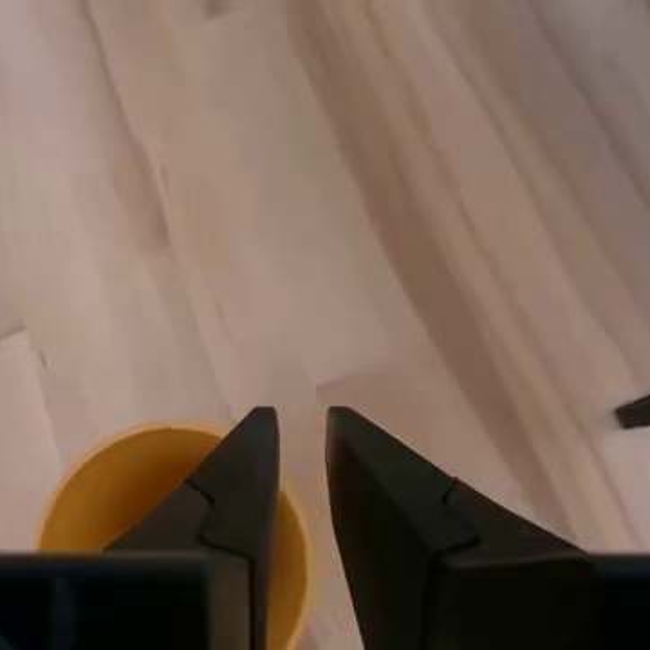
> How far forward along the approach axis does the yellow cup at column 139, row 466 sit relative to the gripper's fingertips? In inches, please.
about 3.4 in
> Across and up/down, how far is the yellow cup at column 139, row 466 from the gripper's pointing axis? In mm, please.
left: 52 mm, down: 67 mm
